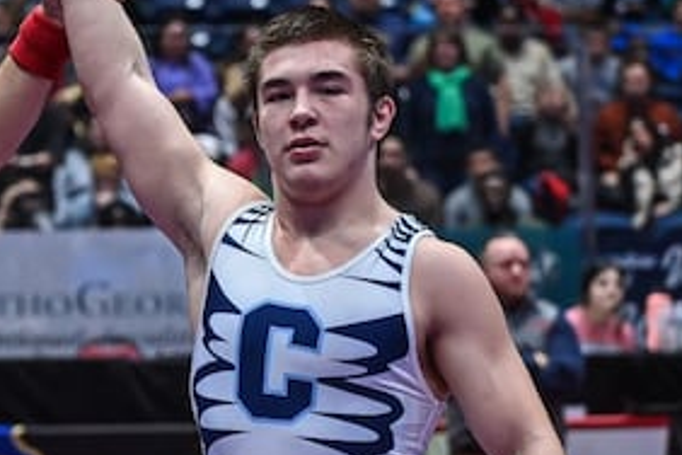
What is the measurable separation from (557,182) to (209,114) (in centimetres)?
210

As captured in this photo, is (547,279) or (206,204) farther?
(547,279)

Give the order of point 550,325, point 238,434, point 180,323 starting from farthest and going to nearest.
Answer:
point 180,323, point 550,325, point 238,434

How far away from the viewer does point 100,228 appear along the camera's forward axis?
43.9ft

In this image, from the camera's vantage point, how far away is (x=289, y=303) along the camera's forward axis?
14.8 ft

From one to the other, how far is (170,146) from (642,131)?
30.9 feet

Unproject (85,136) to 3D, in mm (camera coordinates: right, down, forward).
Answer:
(-1484, -527, 13609)

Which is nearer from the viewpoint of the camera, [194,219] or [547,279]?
[194,219]

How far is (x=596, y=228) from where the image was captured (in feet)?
44.8

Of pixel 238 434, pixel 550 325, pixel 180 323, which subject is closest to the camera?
pixel 238 434

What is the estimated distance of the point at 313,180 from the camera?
4.59 m

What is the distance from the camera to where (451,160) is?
13799mm

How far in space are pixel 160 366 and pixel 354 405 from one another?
25.4ft

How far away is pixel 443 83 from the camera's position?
547 inches

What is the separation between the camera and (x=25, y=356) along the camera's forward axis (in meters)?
12.6

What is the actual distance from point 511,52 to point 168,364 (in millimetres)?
3342

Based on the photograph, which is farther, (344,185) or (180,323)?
(180,323)

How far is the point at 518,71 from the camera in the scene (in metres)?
14.1

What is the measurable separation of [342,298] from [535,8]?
45.5ft

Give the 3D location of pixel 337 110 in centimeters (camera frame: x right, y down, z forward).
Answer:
(-1, -23, 463)

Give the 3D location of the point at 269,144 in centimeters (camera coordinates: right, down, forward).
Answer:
(-14, -17, 470)

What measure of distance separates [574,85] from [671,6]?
4.89m

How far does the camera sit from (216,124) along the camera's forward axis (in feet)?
45.6
